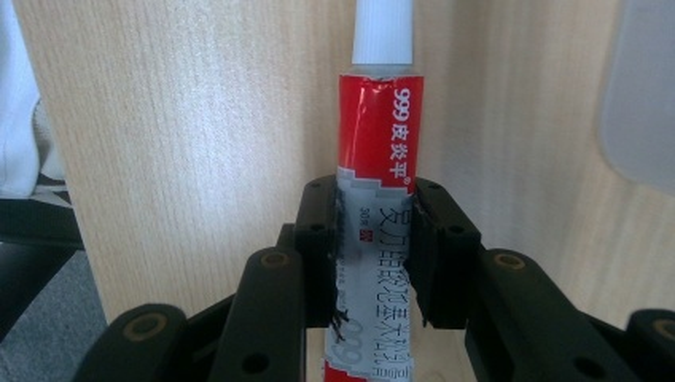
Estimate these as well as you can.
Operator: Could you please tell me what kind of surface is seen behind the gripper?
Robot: It is a light-coloured surface that looks like wood.
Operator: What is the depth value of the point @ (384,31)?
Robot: around 7.8 centimeters
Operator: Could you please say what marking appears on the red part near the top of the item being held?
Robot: The number 999 and Chinese characters in white
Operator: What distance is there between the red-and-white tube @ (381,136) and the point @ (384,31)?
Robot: around 2.4 centimeters
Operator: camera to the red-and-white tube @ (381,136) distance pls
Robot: around 8.2 centimeters
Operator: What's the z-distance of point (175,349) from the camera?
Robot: around 5.5 centimeters
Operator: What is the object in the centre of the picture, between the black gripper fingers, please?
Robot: It is a squeezable tube with a cap on its end.
